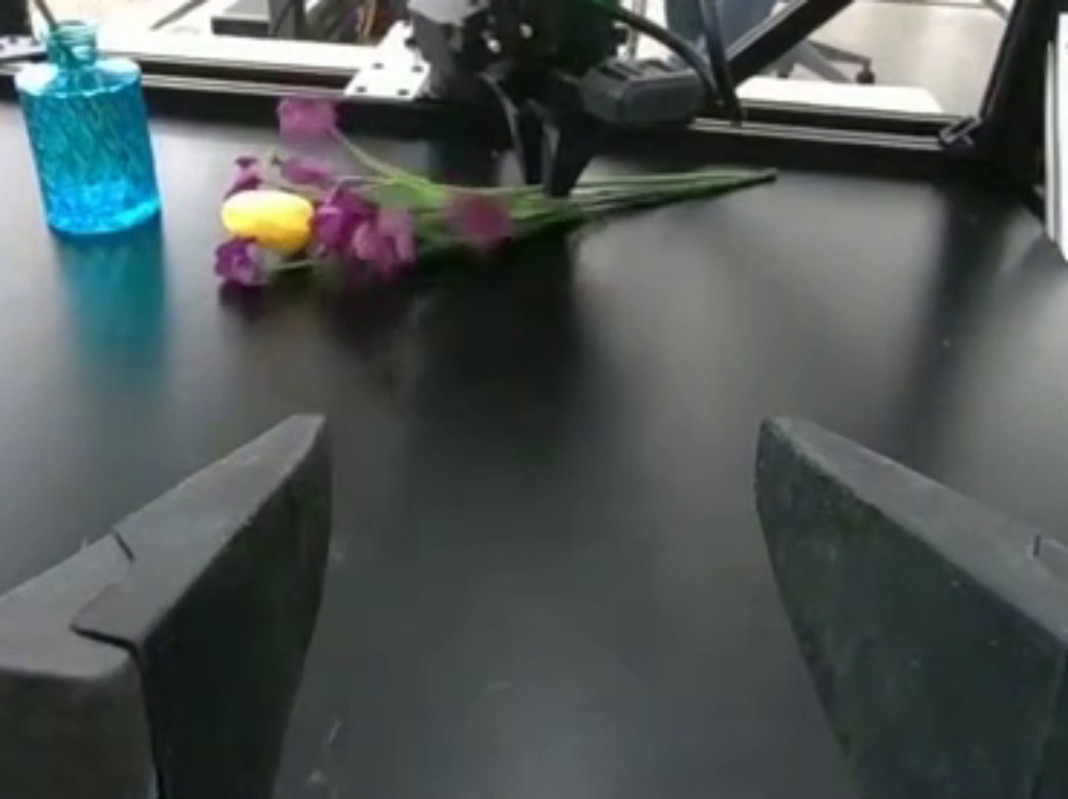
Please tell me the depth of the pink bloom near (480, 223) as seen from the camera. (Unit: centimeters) 49.4 cm
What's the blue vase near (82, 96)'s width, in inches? 2.4 in
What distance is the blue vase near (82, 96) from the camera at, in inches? 19.3 in
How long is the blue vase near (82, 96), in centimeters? 11.3 cm
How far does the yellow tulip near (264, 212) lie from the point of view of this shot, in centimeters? 47.1 cm
